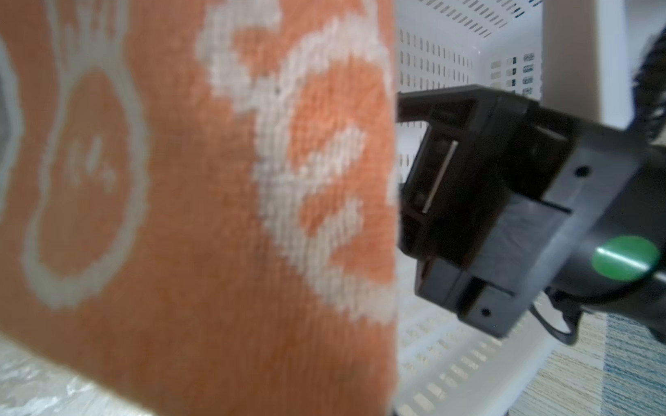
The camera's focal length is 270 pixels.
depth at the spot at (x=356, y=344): 73 mm.
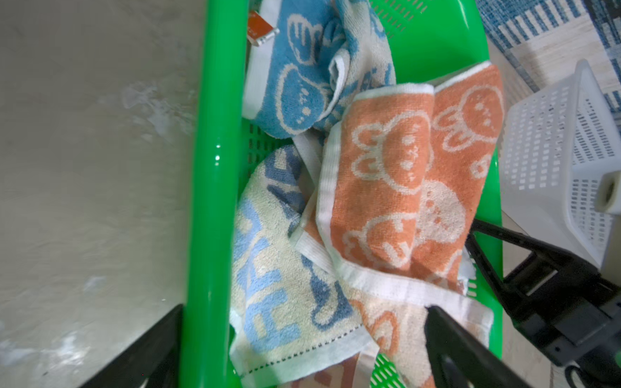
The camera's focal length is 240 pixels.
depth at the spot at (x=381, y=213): 153 mm.
